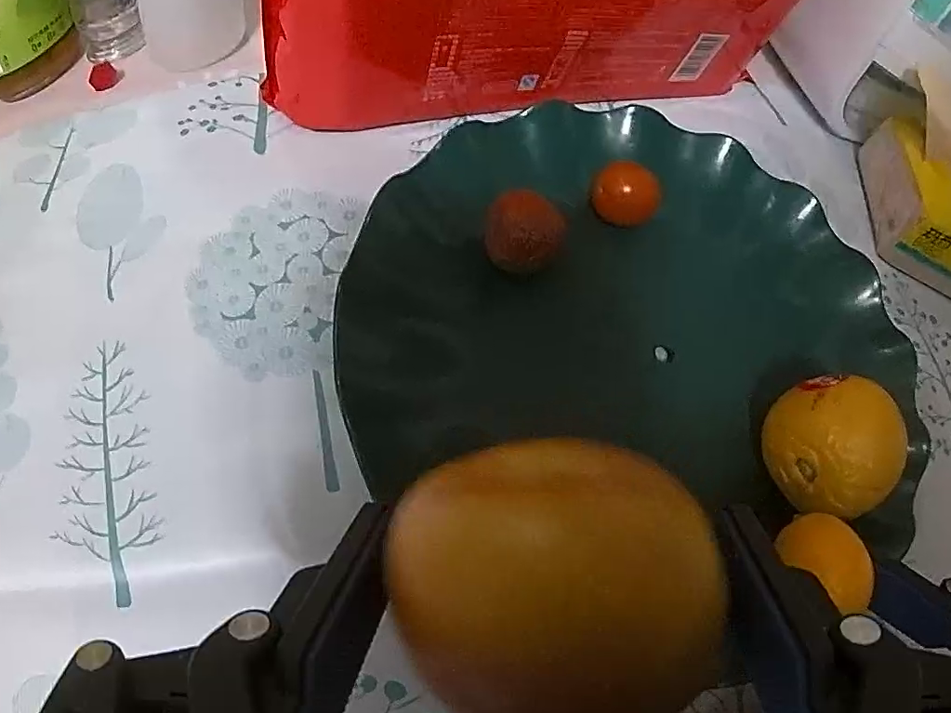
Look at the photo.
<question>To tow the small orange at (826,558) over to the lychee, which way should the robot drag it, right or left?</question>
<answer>left</answer>
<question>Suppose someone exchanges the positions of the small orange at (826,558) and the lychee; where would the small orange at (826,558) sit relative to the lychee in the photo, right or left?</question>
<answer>left</answer>
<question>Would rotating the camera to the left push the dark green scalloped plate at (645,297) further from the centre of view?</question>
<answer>yes</answer>
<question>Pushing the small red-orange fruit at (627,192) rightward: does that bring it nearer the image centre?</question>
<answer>no</answer>
